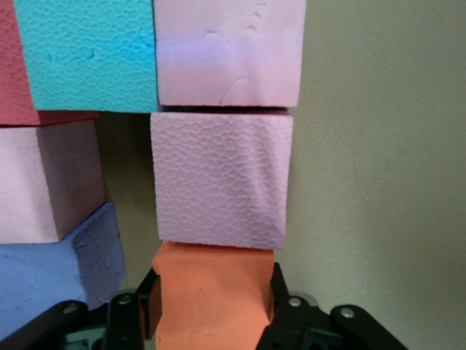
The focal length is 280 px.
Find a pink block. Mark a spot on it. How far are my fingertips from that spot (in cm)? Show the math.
Where the fingertips would meet: pixel (217, 284), depth ≈ 16.4 cm
Pink block: pixel (218, 183), depth ≈ 12.1 cm
Forward = object depth - fingertip depth = 12.1 - 16.4 = -4.3 cm
Right of the fingertips ≈ 0.3 cm
Down from the fingertips ≈ -6.0 cm
Straight-line distance = √(forward² + right² + down²) = √((-4.3)² + 0.3² + (-6.0)²) = 7.4 cm
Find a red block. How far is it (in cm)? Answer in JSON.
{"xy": [14, 65], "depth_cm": 12.3}
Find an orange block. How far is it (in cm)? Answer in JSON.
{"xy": [211, 299], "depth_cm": 13.7}
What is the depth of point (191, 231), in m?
0.130
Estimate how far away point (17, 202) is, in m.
0.137
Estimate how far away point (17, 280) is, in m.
0.152
